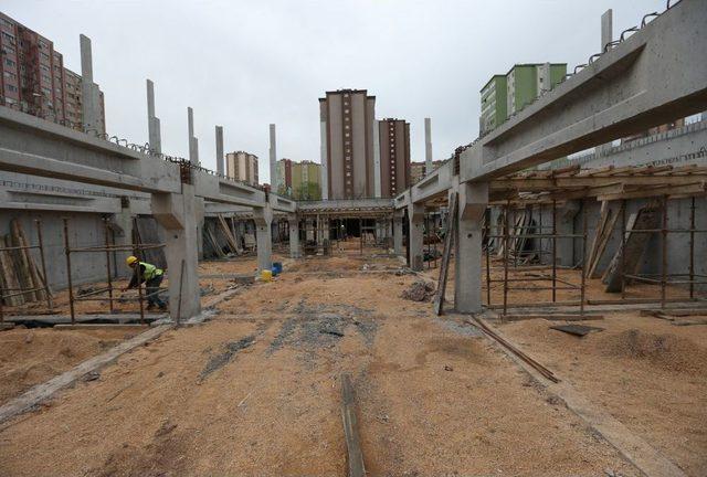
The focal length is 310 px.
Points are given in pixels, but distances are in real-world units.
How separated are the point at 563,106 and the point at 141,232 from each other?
2074 cm

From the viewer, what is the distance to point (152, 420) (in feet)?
13.6

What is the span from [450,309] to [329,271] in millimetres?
9399

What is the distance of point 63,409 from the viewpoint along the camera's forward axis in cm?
453

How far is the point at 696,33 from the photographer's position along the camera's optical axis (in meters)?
2.73

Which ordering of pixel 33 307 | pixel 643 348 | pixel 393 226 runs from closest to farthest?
pixel 643 348
pixel 33 307
pixel 393 226

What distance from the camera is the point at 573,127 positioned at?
4223 mm

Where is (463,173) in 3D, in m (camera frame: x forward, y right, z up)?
(8.34, 2.96, 1.74)

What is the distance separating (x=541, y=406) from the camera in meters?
4.19

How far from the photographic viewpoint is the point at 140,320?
28.0 ft

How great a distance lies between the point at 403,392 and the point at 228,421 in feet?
8.17

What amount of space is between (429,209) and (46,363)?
16883 mm

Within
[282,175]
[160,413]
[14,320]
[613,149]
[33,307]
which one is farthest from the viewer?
[282,175]

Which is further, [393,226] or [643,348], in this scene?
[393,226]

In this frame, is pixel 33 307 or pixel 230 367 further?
pixel 33 307

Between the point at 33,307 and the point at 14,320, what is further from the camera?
the point at 33,307

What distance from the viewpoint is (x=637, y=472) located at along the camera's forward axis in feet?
9.91

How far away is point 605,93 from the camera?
388 cm

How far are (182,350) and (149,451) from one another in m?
3.25

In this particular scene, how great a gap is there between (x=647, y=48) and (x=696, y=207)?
11.3 meters

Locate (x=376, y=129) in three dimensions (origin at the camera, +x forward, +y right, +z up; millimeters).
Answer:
(29625, 2169, 10422)

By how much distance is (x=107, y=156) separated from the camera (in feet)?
21.1

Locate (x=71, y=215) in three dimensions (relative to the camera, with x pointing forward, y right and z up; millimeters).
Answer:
(14227, -12982, 1042)
